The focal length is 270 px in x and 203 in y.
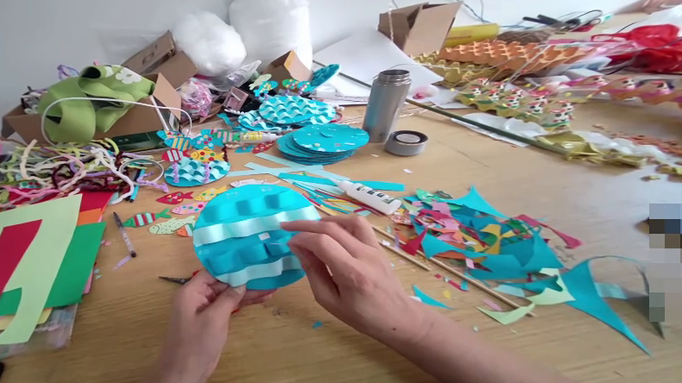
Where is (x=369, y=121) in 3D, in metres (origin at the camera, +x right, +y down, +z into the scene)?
(0.054, -0.194, 0.613)

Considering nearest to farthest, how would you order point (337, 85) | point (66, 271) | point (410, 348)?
point (410, 348) → point (66, 271) → point (337, 85)

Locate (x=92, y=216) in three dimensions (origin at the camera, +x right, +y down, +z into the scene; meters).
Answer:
(-0.428, 0.068, 0.371)

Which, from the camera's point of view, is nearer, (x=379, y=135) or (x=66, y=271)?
(x=66, y=271)

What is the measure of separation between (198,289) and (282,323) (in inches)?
4.66

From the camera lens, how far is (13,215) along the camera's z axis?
0.330 meters

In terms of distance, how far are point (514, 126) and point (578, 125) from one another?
11.0 cm

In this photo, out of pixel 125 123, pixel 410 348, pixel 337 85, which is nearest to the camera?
pixel 410 348

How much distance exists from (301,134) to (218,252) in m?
0.400

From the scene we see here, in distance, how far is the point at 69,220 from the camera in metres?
0.339

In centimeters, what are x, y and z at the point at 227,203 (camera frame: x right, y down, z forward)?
(-11.7, 1.9, 27.3)

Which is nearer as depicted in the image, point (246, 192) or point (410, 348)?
point (410, 348)

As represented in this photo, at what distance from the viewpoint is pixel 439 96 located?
87.0 cm

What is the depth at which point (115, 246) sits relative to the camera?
339 millimetres

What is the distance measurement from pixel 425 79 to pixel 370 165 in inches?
19.46

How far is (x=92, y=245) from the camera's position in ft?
1.061

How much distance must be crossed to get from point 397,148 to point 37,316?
2.190ft

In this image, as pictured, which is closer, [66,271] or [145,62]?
[66,271]

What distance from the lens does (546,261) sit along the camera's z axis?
0.416m

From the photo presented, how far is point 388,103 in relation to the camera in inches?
22.83

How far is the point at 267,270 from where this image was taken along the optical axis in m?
0.287

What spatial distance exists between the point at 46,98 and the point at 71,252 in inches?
13.63

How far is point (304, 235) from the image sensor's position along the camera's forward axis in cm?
23.1
